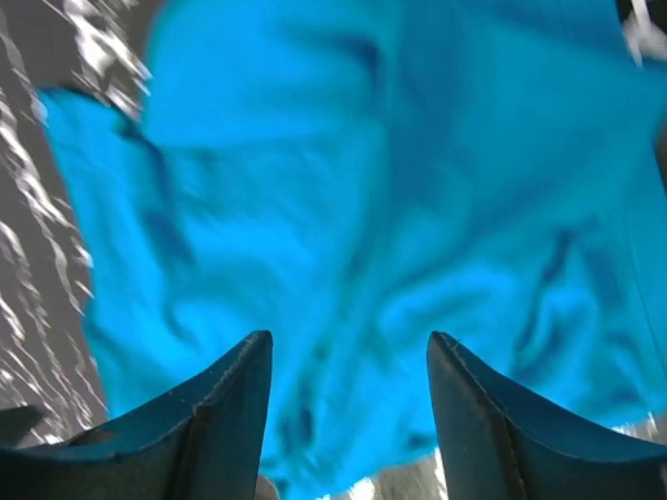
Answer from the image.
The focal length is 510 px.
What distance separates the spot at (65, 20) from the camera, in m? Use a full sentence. From where the picture was taken, the spot at (65, 20) is about 0.25 m away.
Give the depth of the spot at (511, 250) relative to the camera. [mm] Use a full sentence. The depth of the spot at (511, 250) is 186 mm.
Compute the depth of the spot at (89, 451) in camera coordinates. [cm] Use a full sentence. The z-distance from the camera to the spot at (89, 451) is 7 cm.
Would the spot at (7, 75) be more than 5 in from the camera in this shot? Yes.
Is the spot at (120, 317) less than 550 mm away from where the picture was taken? Yes.
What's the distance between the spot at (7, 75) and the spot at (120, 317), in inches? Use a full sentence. The distance of the spot at (7, 75) from the spot at (120, 317) is about 6 in.
